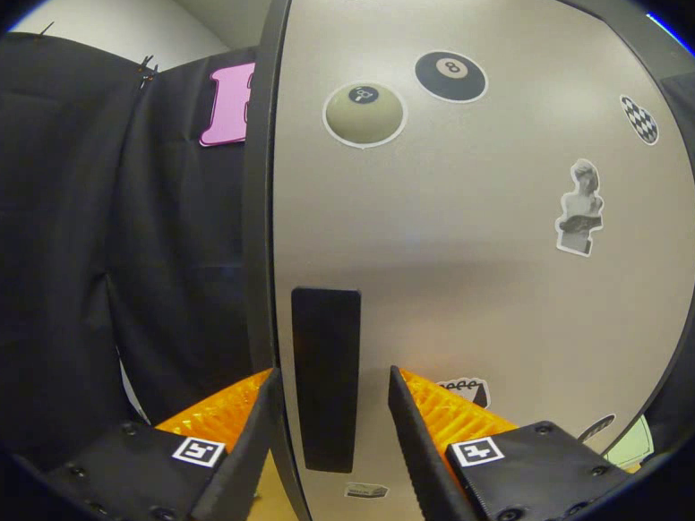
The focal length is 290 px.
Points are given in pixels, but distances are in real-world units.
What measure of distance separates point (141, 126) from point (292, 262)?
33.54 inches

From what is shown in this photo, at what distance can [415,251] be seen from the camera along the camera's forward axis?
5.89 inches

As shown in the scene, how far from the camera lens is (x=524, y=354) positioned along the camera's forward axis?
146 millimetres

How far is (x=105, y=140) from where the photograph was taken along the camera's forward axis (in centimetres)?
56.5

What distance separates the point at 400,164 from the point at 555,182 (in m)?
0.10

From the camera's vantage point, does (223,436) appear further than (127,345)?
No

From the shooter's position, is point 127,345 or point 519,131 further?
point 127,345

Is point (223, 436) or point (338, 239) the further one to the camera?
point (338, 239)

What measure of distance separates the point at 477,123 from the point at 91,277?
917mm

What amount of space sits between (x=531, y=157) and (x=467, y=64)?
0.08 m

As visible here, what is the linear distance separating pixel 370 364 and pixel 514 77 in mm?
228

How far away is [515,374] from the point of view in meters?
0.15

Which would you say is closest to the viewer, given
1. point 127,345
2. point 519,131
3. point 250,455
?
point 250,455

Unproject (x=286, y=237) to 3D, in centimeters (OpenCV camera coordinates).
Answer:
(-3.5, -1.5, 15.9)

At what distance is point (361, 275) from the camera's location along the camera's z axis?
15.6cm

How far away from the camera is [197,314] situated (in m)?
0.63

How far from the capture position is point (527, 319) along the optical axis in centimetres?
14.3

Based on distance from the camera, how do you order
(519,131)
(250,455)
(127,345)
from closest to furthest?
(250,455) → (519,131) → (127,345)

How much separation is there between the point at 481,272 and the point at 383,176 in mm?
80

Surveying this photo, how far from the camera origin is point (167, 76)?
1.987ft

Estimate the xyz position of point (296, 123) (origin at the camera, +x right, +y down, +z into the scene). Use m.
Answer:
(-0.029, -0.092, 0.150)

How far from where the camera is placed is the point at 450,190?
5.62 inches

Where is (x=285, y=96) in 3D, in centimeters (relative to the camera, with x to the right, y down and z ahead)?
(-3.8, -11.6, 14.9)
